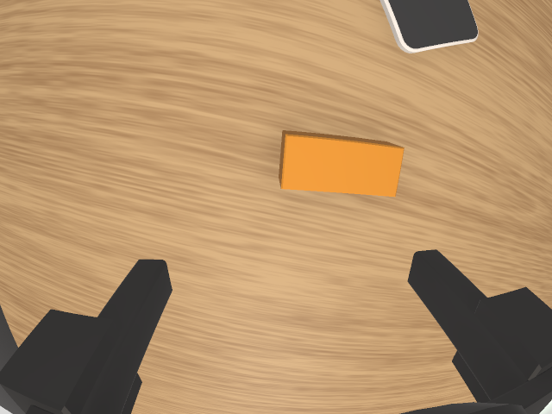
the box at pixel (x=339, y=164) side relative to gripper (left/right):
Right.
the spot at pixel (x=99, y=68) horizontal offset from tool tip:
0.116 m left.
fingertips to the spot at pixel (x=341, y=5):
0.035 m right; 0.127 m up; 0.076 m forward.
the spot at pixel (x=99, y=68) forward separation from the jaw tips along the gripper's pointing direction:
0.076 m.
hand-cam up/down offset from the gripper's centerline to the box:
0.032 m up.
the box forward offset from the jaw tips along the gripper's pointing direction:
0.052 m.
range to the spot at pixel (x=291, y=407) from gripper tips:
0.256 m.
